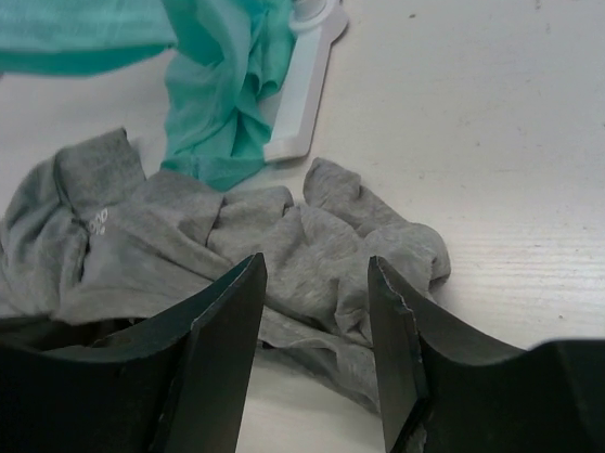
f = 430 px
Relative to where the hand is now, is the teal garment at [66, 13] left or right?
left
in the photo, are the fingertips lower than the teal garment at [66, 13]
yes
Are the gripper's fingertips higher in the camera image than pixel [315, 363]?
yes
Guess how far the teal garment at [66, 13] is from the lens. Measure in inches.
7.9 inches
